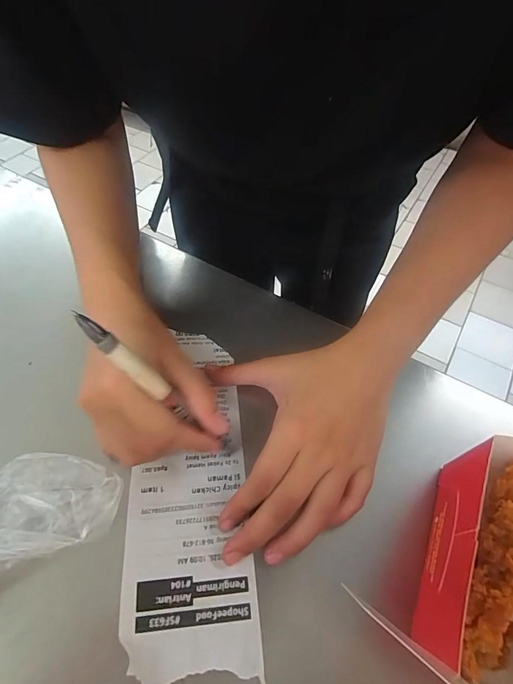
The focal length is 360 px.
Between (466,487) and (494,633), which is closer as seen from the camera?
(494,633)

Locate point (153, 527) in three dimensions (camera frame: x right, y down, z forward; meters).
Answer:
(-0.066, 0.119, 0.222)

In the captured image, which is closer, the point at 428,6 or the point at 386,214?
the point at 428,6

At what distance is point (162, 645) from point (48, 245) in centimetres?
64.3

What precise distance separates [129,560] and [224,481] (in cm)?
7.4

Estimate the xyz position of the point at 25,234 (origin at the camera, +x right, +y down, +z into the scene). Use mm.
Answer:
(-392, -181, 608)

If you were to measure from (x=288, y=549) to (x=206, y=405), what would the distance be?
0.099 m

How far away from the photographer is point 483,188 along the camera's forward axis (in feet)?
0.890

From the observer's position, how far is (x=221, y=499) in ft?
0.773

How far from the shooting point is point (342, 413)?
237mm

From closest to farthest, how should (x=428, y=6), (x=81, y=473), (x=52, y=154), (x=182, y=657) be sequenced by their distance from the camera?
1. (x=182, y=657)
2. (x=81, y=473)
3. (x=52, y=154)
4. (x=428, y=6)

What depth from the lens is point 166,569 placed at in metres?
0.209

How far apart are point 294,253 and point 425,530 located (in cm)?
35.6

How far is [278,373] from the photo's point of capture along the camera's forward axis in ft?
0.866

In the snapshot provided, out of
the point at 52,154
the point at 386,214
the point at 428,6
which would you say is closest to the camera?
the point at 52,154

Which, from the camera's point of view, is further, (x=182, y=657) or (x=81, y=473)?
(x=81, y=473)

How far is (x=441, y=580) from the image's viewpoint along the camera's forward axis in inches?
7.28

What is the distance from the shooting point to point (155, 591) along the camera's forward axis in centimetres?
20.3

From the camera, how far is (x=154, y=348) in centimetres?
22.7

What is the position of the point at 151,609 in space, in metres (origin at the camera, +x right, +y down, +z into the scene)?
(-0.060, 0.154, 0.198)

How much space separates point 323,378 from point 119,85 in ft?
1.027

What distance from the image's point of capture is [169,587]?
0.670 feet

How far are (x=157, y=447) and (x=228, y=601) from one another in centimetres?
9.8
